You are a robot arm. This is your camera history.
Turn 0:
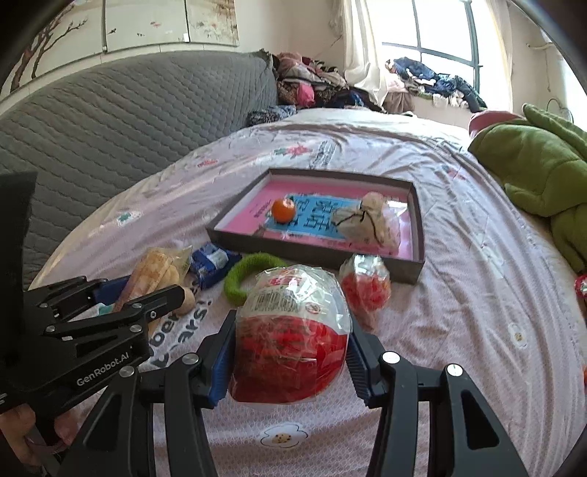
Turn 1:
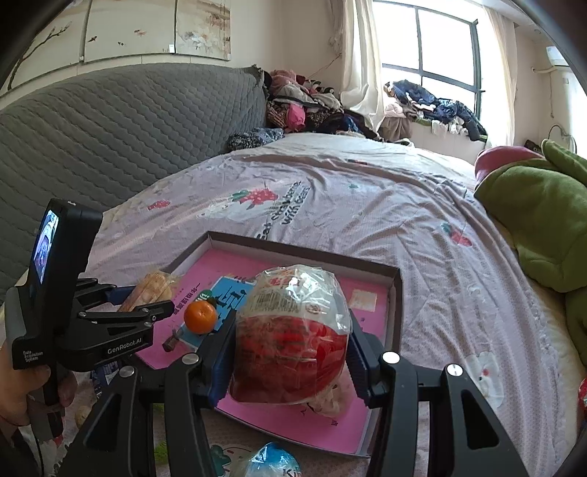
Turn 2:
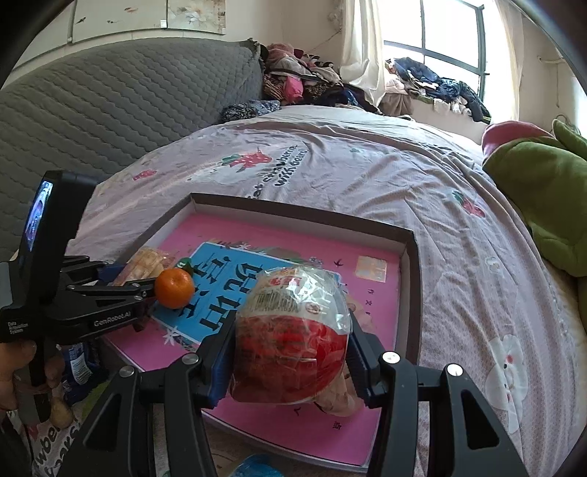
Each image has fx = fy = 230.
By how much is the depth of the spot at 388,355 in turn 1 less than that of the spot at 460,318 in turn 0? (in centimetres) 11.3 cm
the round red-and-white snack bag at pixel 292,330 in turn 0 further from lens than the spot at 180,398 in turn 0 yes
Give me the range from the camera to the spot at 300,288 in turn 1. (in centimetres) 9.4 cm
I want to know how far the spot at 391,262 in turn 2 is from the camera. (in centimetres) 22.3 cm
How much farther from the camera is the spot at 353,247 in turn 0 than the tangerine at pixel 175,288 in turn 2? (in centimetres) 11.5 cm
